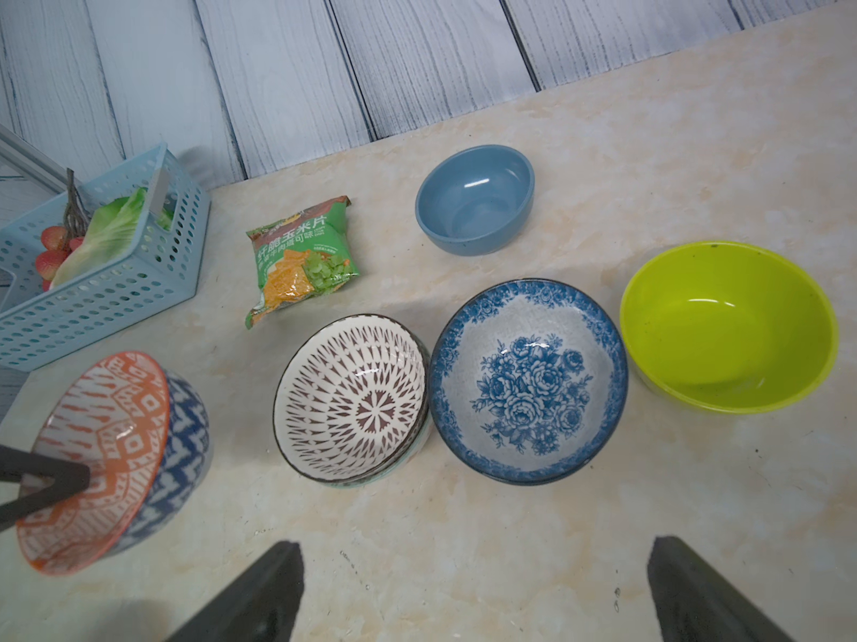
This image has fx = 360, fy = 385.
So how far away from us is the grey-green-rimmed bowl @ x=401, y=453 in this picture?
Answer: Its depth is about 0.226 m.
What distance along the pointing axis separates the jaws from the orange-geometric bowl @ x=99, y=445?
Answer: 0.117 m more.
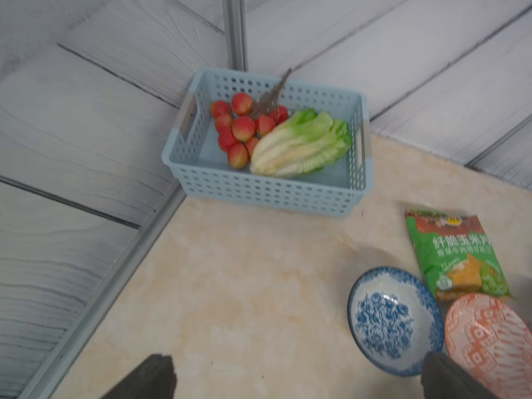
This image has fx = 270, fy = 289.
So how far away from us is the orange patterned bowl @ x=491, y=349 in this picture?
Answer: Its depth is about 0.347 m.
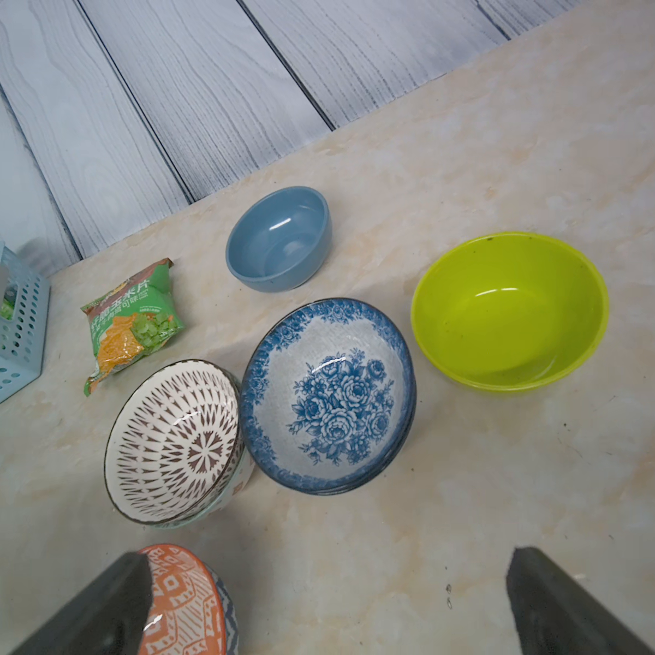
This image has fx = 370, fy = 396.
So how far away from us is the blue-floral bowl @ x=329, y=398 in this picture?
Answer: Its depth is about 0.268 m.
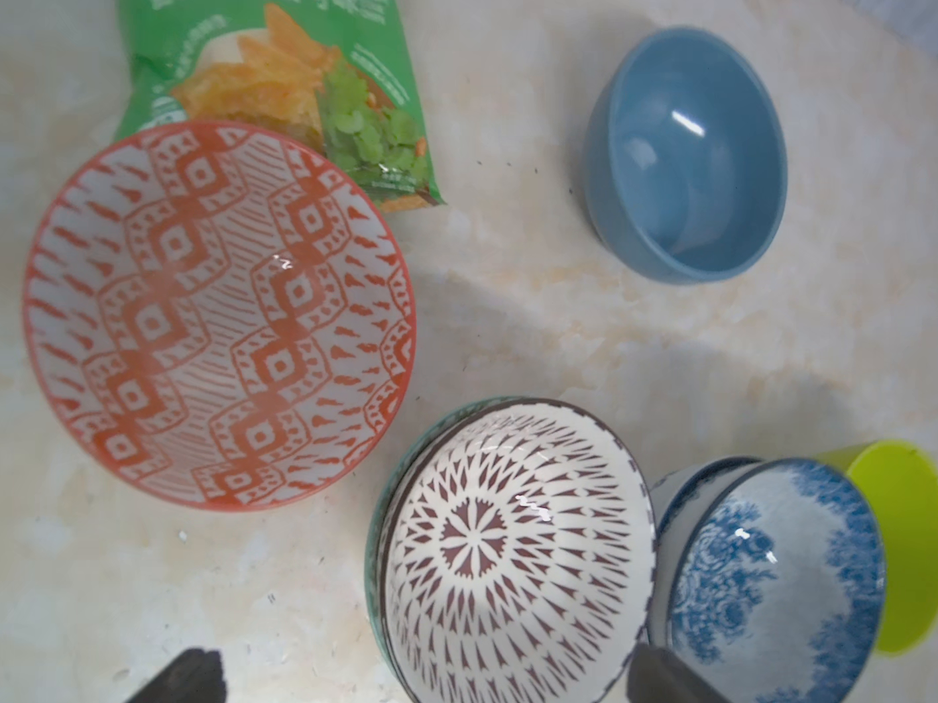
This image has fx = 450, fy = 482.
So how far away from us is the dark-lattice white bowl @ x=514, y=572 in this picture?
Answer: Its depth is about 0.199 m.
